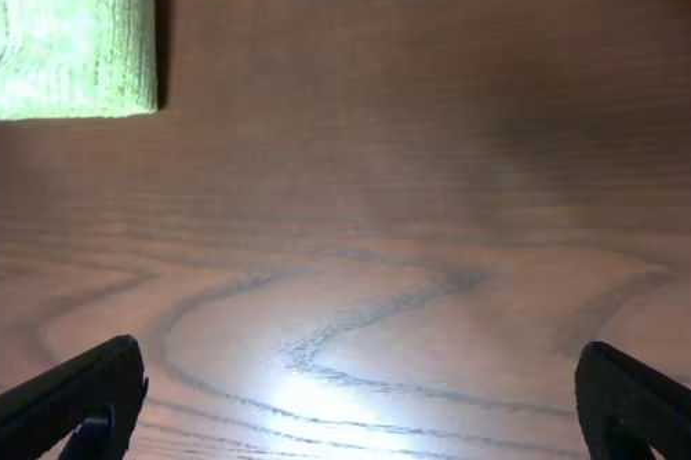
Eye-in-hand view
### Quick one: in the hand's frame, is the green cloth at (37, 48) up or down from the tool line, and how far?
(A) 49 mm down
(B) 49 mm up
(B) 49 mm up

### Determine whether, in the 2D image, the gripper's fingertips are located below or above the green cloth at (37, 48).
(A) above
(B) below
(B) below

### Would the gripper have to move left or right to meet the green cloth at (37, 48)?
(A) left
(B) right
(A) left

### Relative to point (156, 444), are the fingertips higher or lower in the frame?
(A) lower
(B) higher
(B) higher

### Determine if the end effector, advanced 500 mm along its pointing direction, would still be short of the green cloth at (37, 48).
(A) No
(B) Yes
(A) No

